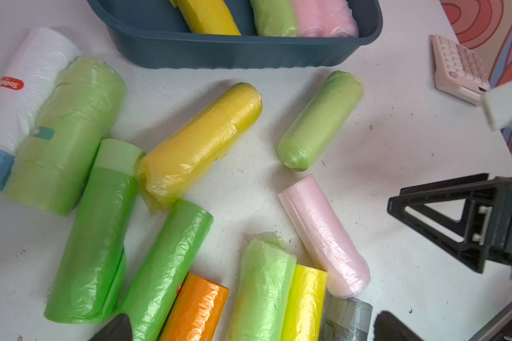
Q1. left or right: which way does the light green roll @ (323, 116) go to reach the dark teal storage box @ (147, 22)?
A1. Left.

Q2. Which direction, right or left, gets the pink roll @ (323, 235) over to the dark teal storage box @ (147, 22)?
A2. Left.

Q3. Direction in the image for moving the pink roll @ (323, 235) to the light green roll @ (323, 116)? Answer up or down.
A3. Up.

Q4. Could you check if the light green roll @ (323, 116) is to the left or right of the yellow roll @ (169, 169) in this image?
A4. Right.

